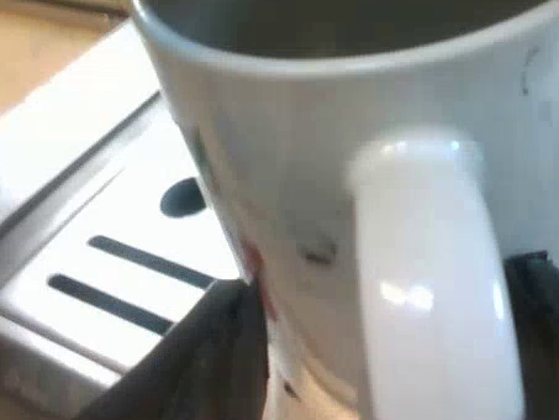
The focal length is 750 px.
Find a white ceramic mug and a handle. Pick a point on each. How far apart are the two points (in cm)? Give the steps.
White ceramic mug: at (452, 109), depth ≈ 10.2 cm
Handle: at (436, 313), depth ≈ 8.6 cm
Gap across the image ≈ 2.4 cm
Depth gap = 10.2 - 8.6 = 1.6 cm
Straight-line distance = √(gap across the image² + depth gap²) = √(2.4² + 1.6²) = 2.9 cm
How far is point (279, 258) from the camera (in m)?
0.128
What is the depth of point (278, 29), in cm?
16.2
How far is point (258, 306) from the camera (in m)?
0.128
